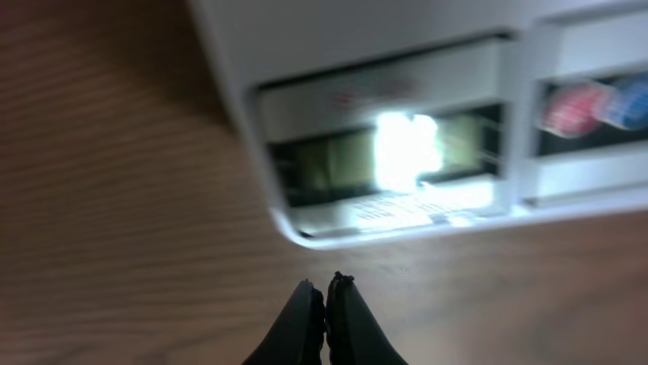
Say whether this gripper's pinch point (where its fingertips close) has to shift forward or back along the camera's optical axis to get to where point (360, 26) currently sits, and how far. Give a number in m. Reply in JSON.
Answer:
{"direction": "back", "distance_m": 0.021}

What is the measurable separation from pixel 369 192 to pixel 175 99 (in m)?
0.07

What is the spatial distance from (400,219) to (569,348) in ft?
0.38

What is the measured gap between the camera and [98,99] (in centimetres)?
11.2

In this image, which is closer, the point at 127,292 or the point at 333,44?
the point at 333,44

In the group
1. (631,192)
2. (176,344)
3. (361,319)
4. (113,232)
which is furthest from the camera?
(176,344)

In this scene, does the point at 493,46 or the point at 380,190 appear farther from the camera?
the point at 380,190

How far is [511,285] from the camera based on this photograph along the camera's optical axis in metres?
0.13

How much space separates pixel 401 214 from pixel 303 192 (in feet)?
0.10

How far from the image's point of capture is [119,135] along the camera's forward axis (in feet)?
0.38

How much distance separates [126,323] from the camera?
0.16 m

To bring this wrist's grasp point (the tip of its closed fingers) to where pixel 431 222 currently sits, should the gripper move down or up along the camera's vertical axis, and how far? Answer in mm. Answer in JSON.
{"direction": "up", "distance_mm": 21}

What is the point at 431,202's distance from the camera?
10.1 cm

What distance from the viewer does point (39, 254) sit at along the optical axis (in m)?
0.15

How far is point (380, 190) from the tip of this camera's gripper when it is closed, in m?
0.04

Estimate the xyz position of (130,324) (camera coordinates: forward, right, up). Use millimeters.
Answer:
(164, -99, -71)

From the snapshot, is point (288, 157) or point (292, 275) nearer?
point (288, 157)

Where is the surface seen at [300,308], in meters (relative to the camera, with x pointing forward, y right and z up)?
(0.074, -0.006, -0.028)

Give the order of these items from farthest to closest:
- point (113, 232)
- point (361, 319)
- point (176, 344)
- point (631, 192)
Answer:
1. point (176, 344)
2. point (113, 232)
3. point (631, 192)
4. point (361, 319)

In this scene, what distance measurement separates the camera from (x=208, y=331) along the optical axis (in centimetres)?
16.2

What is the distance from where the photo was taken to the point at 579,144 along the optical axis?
0.286 ft

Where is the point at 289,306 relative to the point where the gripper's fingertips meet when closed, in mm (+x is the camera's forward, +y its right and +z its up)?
(-20, -8, 6)

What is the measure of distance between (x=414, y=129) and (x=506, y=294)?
0.09m

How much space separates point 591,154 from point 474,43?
4.8cm

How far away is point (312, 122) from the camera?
0.289 ft

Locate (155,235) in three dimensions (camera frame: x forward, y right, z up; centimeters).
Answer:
(13.7, -7.1, -2.2)

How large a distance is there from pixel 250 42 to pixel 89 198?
10.1cm
